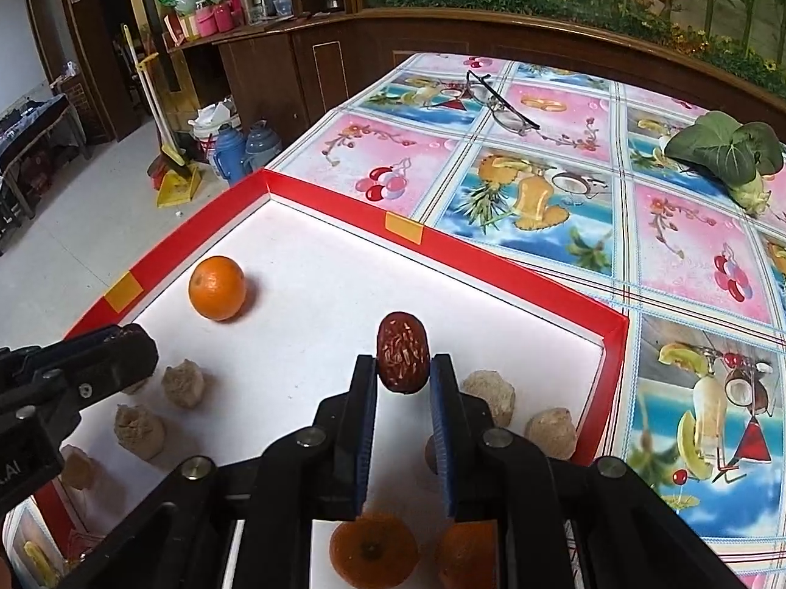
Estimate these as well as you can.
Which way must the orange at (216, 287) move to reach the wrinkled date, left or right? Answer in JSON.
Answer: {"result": "right"}
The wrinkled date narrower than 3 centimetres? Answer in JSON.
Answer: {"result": true}
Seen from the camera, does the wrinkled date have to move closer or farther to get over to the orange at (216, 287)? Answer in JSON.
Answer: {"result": "farther"}
